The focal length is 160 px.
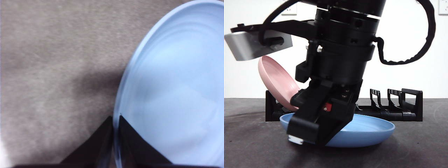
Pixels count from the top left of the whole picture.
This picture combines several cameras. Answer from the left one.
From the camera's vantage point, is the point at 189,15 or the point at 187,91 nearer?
the point at 189,15

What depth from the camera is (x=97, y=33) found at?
13.8 cm

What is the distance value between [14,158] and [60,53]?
90 mm

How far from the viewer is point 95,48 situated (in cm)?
13.8

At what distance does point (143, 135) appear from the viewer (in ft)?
0.42

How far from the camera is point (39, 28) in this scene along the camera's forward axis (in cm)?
12.3

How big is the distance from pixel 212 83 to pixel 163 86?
0.185 ft

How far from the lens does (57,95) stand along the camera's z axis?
0.426 feet

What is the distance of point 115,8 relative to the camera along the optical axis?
0.14 meters

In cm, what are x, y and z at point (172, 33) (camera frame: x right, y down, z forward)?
(4.4, -3.8, 12.2)

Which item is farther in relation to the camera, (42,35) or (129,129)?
(42,35)

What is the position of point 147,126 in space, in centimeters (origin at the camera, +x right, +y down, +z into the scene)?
(2.7, 3.6, 13.2)

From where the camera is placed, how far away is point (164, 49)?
125mm

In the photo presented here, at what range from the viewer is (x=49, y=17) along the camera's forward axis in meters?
0.12

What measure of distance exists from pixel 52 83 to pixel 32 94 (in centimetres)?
1.7

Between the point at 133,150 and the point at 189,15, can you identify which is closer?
the point at 133,150

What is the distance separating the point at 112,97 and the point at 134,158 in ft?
0.26
